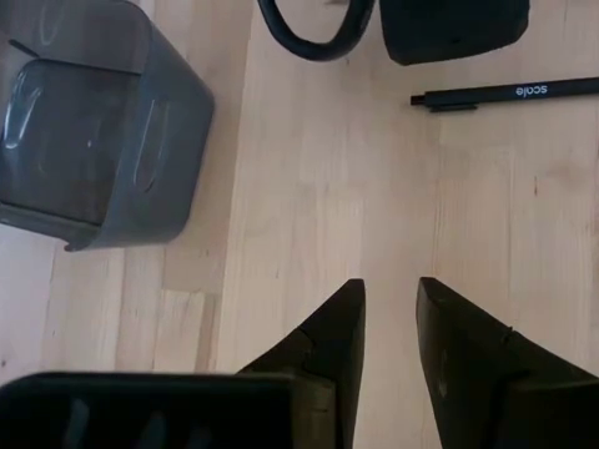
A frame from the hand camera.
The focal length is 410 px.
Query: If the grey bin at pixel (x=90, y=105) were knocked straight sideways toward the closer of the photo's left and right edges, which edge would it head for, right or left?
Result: left
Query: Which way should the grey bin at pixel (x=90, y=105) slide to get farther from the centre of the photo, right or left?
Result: left
